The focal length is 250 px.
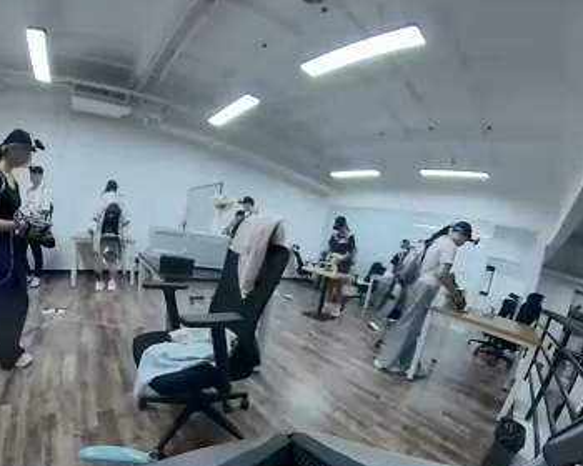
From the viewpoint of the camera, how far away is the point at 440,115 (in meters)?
4.027

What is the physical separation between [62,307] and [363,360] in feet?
11.240

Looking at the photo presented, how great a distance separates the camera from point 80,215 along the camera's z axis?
3639 millimetres

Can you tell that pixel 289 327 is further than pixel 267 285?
Yes

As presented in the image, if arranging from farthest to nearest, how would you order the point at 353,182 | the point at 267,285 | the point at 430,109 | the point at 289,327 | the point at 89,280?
the point at 353,182 → the point at 430,109 → the point at 89,280 → the point at 289,327 → the point at 267,285

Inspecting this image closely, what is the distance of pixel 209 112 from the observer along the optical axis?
461.1 centimetres

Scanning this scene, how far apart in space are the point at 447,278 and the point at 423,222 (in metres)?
3.781

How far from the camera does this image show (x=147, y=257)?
192.7cm

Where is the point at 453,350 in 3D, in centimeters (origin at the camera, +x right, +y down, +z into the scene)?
(246.7, 160.7, 308.6)

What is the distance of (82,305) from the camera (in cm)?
236.5

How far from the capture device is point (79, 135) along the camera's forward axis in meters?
3.624

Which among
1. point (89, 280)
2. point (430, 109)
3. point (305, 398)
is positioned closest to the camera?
point (305, 398)

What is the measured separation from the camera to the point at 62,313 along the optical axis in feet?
6.676

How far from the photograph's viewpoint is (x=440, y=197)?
205.84 inches

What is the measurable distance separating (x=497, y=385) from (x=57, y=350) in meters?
4.373

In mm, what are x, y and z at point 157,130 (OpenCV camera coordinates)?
(-2415, -2004, 4461)

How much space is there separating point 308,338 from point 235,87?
430.0 centimetres

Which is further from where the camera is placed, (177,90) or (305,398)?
(177,90)

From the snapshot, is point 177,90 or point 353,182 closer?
point 177,90

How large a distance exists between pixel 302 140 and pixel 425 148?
276.0 centimetres

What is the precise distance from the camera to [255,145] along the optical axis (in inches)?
217.68

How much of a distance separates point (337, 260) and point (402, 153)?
11.639 feet

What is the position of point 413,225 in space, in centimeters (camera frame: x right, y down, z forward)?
(274.3, -26.7, 551.0)
